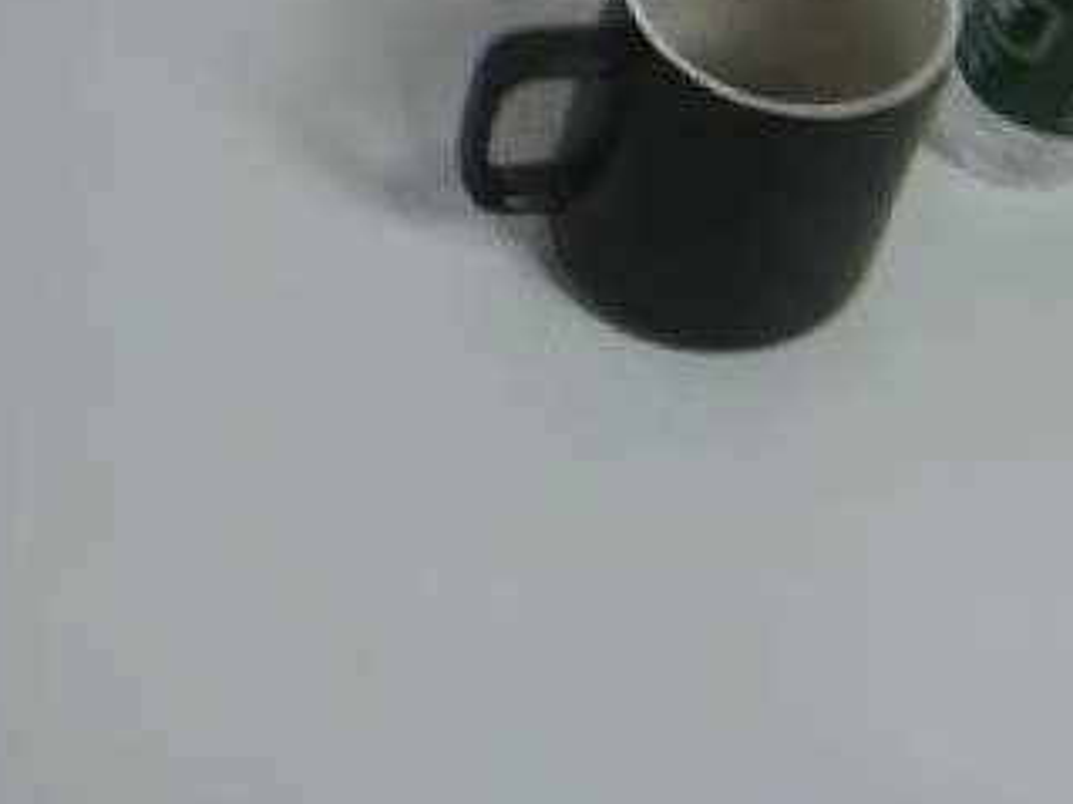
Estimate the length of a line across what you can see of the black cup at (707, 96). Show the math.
True size: about 9.4 cm
Edges: (535, 29), (901, 173)
Apparent size = sqrt((901 - 535)^2 + (173 - 29)^2) = 393 px
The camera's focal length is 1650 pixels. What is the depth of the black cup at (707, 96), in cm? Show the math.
Depth = focal length * true size / apparent size = 1650 * 9.4 / 393 = 39.5 cm
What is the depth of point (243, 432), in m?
0.411
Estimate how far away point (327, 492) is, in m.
0.405
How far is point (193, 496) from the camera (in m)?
0.400
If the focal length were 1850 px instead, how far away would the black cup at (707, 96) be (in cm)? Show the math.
Depth = focal length * true size / apparent size = 1850 * 9.4 / 393 = 44.2 cm
